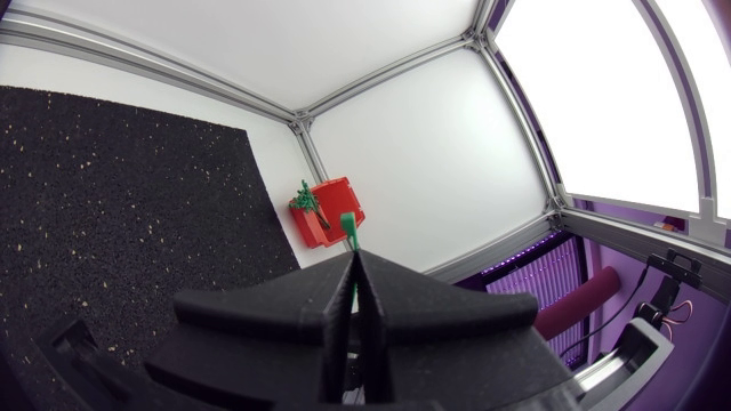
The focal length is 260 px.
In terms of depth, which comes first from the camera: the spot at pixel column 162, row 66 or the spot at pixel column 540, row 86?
the spot at pixel column 162, row 66

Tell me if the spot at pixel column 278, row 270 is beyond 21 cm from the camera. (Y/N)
Y

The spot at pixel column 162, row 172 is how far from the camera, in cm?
approximately 29.7 cm

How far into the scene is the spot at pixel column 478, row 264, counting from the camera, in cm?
approximately 79.7 cm

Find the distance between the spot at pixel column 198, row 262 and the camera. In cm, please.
approximately 30.1 cm

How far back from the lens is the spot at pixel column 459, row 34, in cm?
approximately 77.2 cm

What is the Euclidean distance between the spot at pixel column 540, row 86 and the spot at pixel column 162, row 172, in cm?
approximately 91.7 cm

